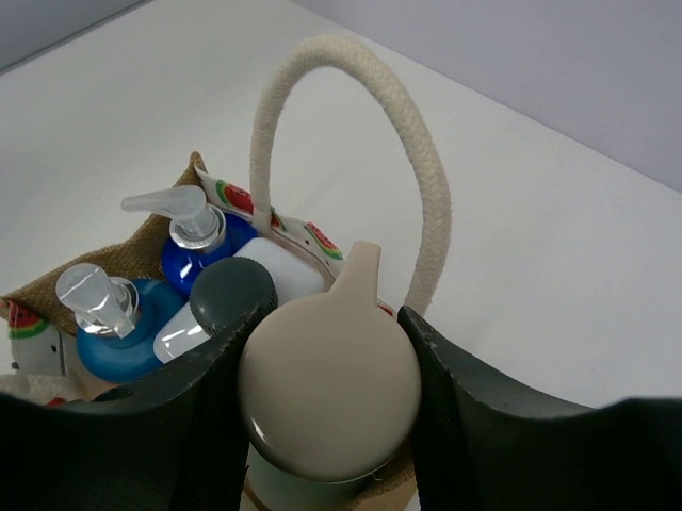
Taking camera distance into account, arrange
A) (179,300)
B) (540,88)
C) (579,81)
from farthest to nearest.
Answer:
(540,88)
(579,81)
(179,300)

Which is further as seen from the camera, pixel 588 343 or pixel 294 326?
pixel 588 343

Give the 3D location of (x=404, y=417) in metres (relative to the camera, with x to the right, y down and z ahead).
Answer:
(0.015, 0.037, 0.098)

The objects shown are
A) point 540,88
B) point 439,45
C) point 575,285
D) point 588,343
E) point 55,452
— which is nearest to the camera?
point 55,452

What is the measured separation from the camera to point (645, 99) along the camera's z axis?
0.39 meters

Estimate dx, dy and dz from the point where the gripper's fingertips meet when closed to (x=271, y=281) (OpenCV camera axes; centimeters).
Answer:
(-2.5, -1.1, 2.2)

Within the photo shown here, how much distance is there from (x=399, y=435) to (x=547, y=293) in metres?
0.32

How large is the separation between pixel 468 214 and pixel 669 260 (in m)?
0.19

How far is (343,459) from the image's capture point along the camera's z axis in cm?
9.2

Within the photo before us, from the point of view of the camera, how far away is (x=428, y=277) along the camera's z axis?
0.15 m

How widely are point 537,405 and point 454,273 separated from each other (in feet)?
1.04

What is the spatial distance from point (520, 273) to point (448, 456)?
325mm

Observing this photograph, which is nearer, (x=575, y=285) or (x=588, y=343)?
(x=588, y=343)

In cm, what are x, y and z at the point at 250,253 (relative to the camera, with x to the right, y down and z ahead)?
(-4.2, -0.2, 19.5)

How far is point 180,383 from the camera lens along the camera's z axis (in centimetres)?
8.3

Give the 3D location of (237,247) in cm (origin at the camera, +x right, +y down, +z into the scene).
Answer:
(-5.7, -0.6, 23.1)

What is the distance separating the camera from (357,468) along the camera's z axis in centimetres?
9.2

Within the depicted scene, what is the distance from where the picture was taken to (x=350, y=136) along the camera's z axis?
468 millimetres

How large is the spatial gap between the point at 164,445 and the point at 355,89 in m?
0.51

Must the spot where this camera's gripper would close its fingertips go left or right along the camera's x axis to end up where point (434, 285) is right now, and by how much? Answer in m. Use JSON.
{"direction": "right", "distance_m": 0.038}

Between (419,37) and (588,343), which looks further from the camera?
(419,37)

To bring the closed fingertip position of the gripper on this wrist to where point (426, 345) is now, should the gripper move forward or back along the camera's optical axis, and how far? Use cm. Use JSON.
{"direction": "back", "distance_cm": 4.0}

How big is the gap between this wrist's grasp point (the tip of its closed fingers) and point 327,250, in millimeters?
71

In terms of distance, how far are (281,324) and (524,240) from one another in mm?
347

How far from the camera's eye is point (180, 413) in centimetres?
7.1

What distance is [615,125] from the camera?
42.5cm

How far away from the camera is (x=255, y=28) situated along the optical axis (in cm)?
58.1
